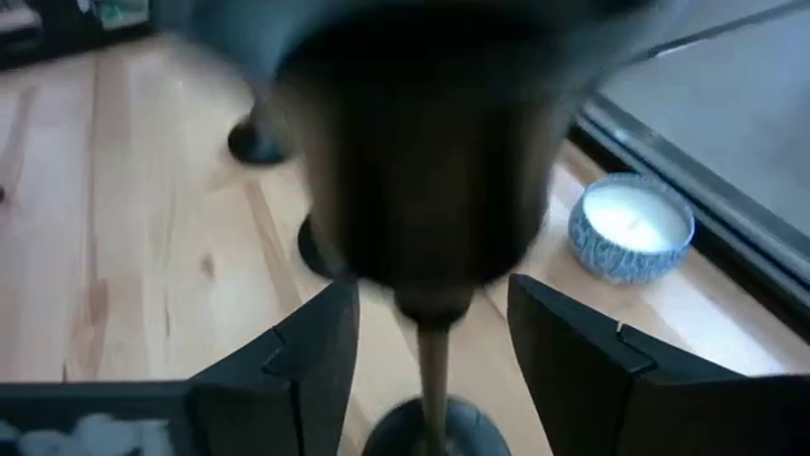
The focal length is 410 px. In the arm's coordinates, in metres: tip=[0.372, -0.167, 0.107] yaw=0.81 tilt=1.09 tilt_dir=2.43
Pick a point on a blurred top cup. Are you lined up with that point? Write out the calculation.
Blurred top cup: pixel (424, 139)
Going straight down, the gripper lands at: (448, 426)
Gap right in the picture: about -0.002 m
Gap up in the picture: about -0.011 m (as if seen from straight overhead; perspective puts the point's pixel above the landing spot)
Picture right, in the arm's axes = (cos(yaw), sin(yaw)) = (cos(0.81), sin(0.81)) = (0.689, 0.724)
Picture up, in the arm's axes = (-sin(yaw), cos(yaw)) = (-0.724, 0.689)
Move = gap right * picture right + gap up * picture up = -0.002 * (0.689, 0.724) + (-0.011) * (-0.724, 0.689) = (0.007, -0.009) m
Goal = tip + move = (0.372, -0.167) + (0.007, -0.009) = (0.379, -0.176) m
Distance to move = sqrt(0.007^2 + (-0.009)^2) = 0.011 m
Lined up (within 0.02 m)? 0.011 < 0.02, so yes
